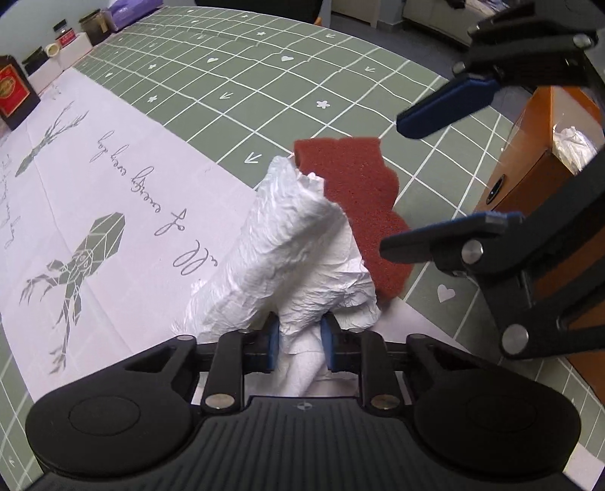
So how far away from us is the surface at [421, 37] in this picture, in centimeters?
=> 169.5 cm
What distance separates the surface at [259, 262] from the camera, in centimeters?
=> 11.3 cm
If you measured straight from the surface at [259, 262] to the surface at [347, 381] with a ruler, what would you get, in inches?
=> 3.8 in
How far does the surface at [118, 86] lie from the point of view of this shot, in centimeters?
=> 29.7 cm
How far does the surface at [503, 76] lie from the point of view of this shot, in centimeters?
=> 7.7 cm
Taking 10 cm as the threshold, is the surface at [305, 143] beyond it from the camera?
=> yes
